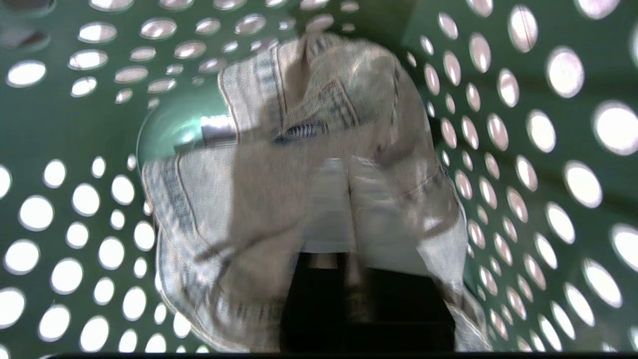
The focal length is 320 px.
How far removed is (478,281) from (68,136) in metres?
0.29

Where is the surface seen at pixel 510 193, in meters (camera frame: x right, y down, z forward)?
(0.100, 0.007, 0.167)

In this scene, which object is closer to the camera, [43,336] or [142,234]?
[43,336]

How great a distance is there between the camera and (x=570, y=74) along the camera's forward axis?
105 mm

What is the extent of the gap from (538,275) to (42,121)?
0.28m

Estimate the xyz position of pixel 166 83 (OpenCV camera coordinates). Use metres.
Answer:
(-0.104, -0.066, 0.215)

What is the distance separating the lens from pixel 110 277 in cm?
21.0

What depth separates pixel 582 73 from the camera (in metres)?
0.10

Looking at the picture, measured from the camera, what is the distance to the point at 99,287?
0.659ft

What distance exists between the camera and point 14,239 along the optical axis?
0.536ft

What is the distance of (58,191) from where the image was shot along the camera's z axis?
189mm

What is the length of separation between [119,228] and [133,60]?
119mm

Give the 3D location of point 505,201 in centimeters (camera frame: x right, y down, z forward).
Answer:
(10.1, 1.1, 17.3)

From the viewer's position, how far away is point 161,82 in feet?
0.69

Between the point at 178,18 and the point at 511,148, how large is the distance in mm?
169

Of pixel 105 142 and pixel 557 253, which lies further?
pixel 105 142

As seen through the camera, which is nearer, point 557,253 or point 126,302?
point 557,253

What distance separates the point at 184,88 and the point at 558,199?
234 millimetres

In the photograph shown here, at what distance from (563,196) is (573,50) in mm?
60

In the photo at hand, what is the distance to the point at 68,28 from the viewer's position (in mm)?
129

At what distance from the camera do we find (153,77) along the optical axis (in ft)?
0.65
